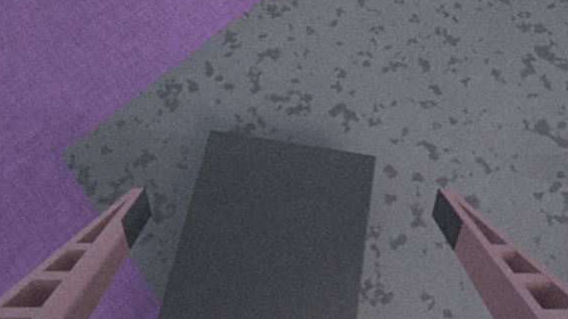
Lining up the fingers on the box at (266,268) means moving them 0.9 cm to the left and 2.8 cm down.
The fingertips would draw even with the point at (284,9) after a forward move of 12.6 cm.
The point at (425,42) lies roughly 13.3 cm from the fingertips.
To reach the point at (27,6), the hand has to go left.
